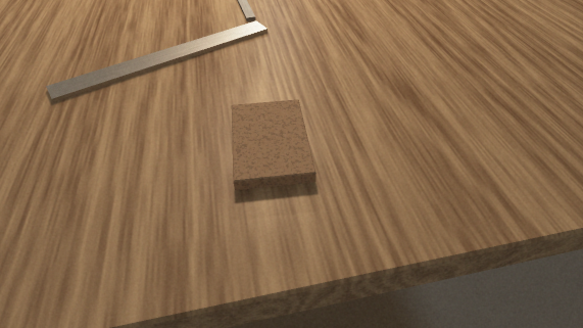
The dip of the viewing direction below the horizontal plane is 46 degrees.
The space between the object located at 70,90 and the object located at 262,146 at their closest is 10 centimetres.
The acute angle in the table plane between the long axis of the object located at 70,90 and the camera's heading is 55 degrees.
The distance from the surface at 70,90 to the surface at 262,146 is 19 centimetres.
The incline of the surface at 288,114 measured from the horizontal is 0 degrees.
